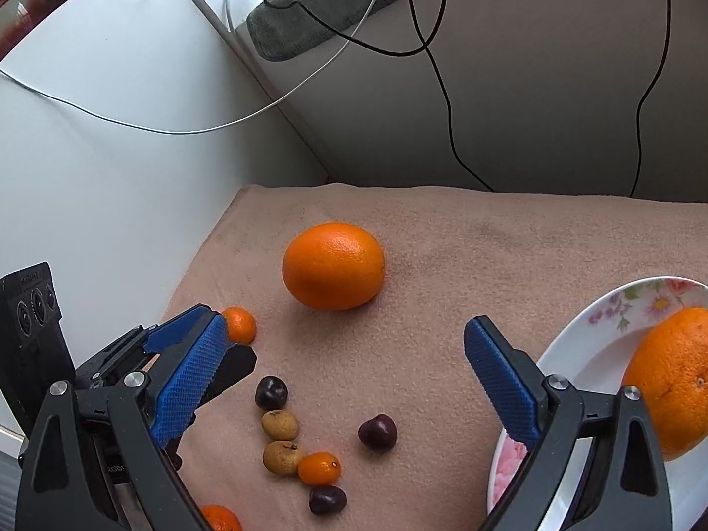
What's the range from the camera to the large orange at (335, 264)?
Approx. 19.3 cm

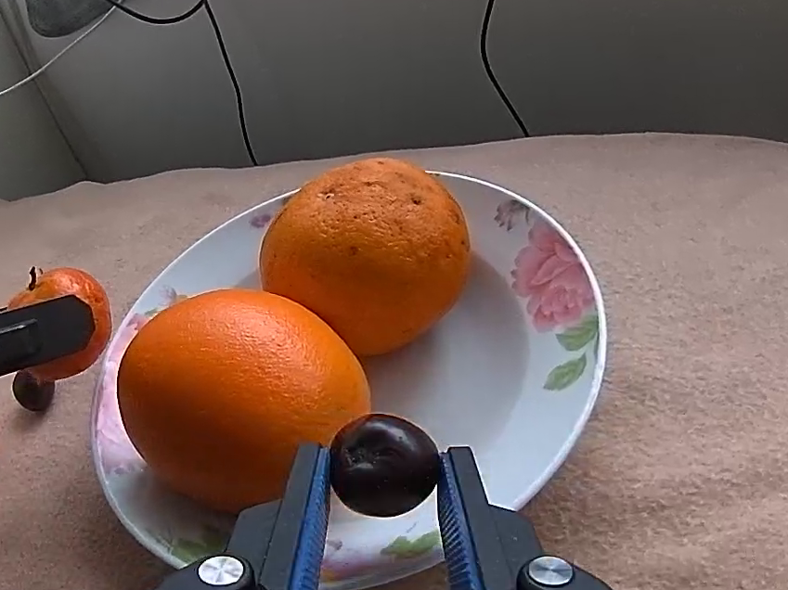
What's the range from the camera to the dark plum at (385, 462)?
Approx. 11.2 cm

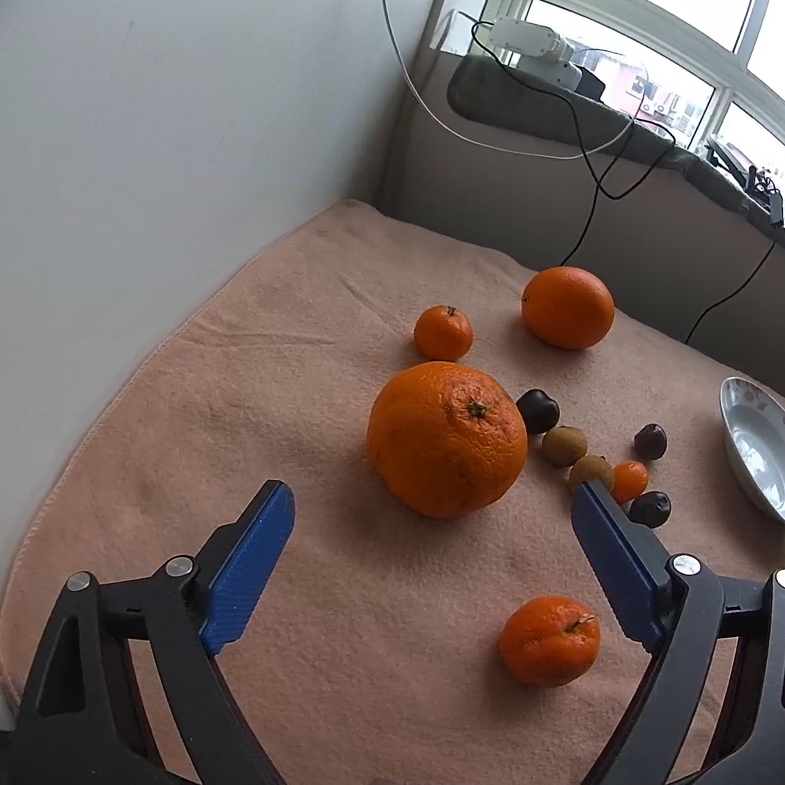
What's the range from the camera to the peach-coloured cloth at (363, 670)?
Approx. 11.7 cm

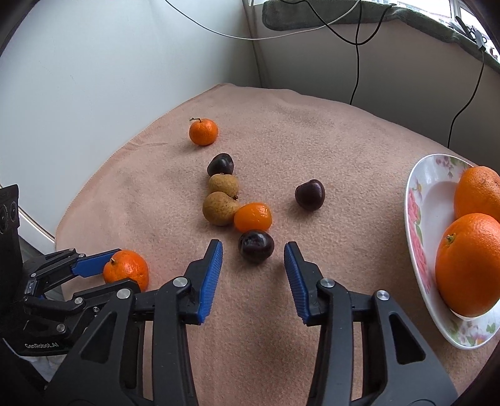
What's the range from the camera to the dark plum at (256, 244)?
Approx. 11.8 cm

